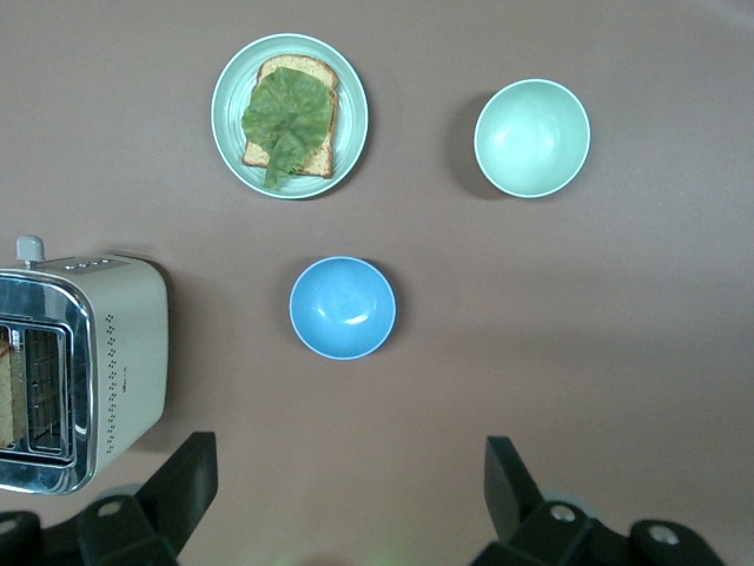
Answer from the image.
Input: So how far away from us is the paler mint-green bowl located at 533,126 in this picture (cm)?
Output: 57.3
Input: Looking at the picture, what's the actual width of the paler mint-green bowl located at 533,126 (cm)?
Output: 13.3
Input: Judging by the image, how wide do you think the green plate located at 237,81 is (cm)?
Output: 20.0
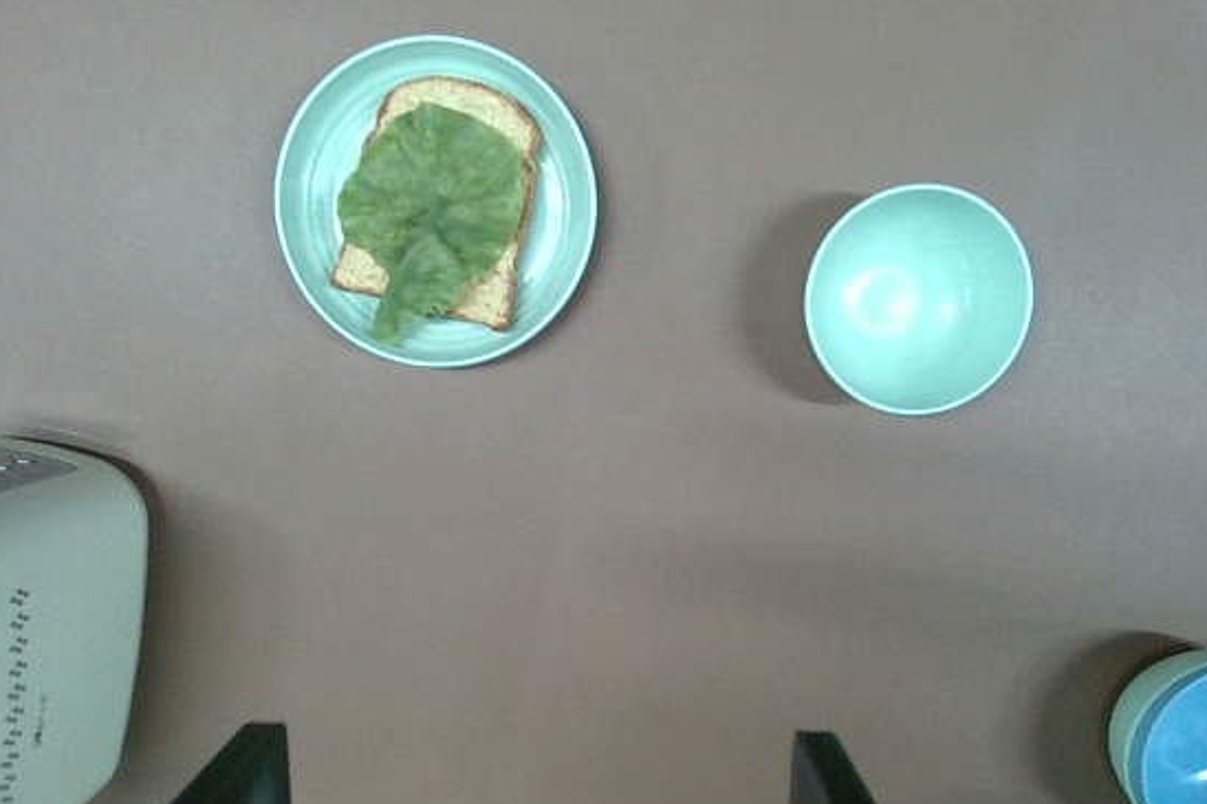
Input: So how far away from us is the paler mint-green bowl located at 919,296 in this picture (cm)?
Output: 54.5
